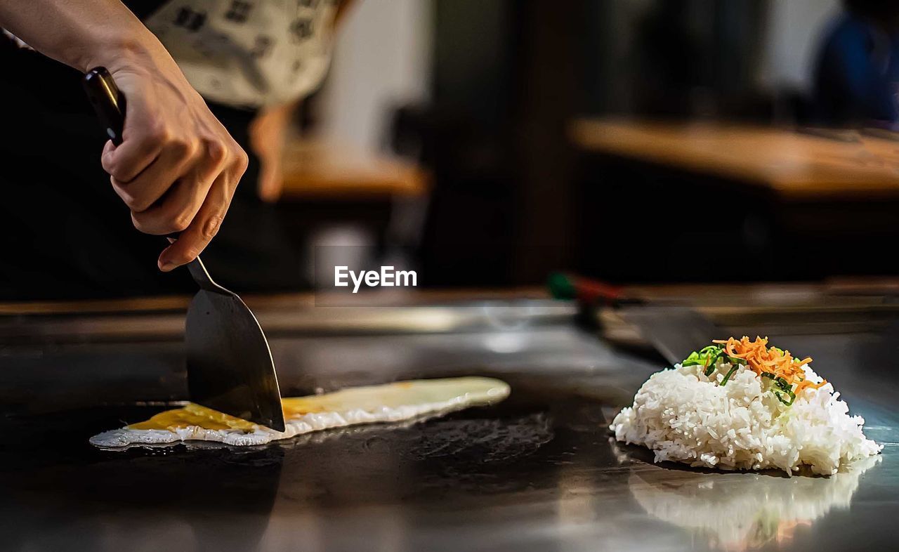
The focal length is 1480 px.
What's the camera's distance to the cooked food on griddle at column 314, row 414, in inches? 32.6 in.
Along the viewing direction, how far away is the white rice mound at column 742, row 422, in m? 0.759 m.
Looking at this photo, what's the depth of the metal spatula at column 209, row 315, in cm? 83.5 cm.
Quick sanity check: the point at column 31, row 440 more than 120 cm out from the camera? No.
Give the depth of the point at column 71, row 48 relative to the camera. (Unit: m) 0.795 m.
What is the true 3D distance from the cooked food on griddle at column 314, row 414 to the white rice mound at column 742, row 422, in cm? 23.5 cm.
